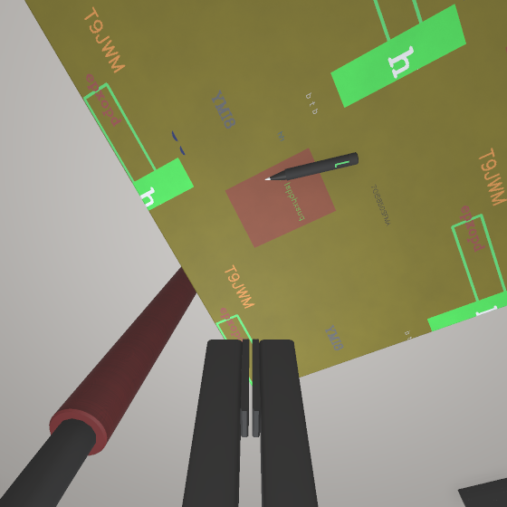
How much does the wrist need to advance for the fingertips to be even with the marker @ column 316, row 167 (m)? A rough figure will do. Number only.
0.27
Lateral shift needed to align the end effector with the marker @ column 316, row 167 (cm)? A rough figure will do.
7 right
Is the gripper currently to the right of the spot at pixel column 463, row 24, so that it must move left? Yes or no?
No
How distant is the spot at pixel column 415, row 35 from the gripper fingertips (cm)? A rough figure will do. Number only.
35
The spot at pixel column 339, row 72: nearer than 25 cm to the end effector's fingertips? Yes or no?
No
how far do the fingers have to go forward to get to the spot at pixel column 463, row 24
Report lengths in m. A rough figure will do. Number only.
0.30
